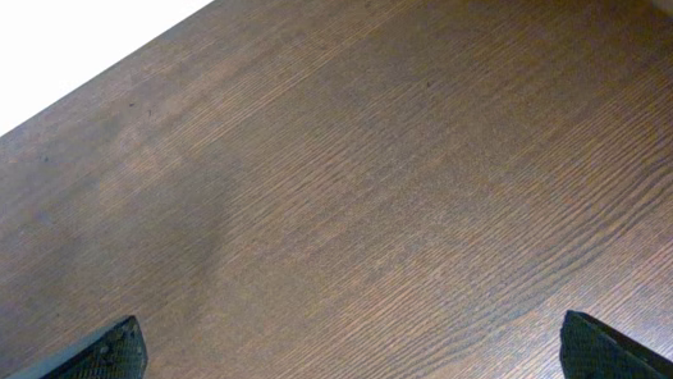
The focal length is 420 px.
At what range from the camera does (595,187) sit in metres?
0.318

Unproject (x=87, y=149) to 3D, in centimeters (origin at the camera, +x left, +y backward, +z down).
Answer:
(23.7, -39.6, -3.9)

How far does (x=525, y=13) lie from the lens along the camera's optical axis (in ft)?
1.259

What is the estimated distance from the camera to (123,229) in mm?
361

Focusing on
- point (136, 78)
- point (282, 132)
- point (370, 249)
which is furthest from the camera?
point (136, 78)

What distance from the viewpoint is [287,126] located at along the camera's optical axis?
1.230 ft

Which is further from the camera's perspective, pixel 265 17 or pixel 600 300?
pixel 265 17

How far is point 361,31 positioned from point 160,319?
1.024 feet

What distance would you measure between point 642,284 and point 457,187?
146mm

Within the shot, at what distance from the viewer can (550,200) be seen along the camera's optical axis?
320mm

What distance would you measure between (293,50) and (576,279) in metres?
0.313

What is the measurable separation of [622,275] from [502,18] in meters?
0.246

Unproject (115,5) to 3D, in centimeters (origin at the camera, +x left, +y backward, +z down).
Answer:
(20.5, -38.4, -17.1)

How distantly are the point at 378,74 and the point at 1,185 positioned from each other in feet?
1.217

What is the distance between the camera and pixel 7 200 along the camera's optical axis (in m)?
0.388

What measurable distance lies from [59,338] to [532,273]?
37.4 cm

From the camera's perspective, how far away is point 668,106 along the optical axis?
333 mm

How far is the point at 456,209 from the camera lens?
328 mm

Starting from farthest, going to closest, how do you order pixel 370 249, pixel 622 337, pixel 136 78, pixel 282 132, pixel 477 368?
1. pixel 136 78
2. pixel 282 132
3. pixel 370 249
4. pixel 477 368
5. pixel 622 337

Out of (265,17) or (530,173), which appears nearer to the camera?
(530,173)

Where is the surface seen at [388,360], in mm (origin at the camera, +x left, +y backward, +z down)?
(-37, -296, 122)

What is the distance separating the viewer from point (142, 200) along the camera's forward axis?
369 mm

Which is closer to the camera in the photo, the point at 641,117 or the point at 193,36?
the point at 641,117
